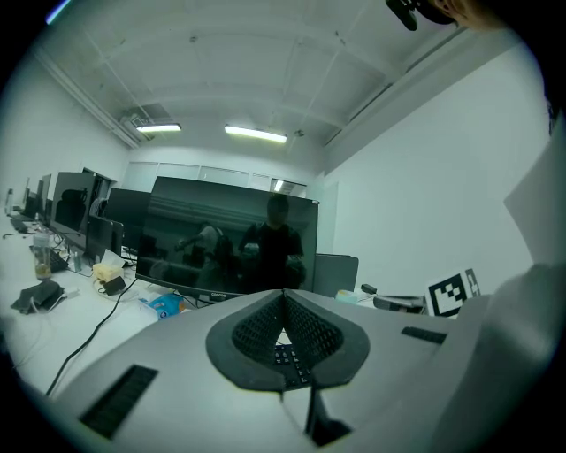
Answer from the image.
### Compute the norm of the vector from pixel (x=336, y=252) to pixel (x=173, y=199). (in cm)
239

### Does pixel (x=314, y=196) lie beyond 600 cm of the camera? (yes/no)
No.

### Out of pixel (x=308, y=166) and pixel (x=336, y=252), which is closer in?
pixel (x=336, y=252)

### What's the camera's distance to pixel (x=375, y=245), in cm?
151

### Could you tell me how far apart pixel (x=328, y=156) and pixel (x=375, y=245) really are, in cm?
304

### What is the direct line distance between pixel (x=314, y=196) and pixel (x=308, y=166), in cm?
98

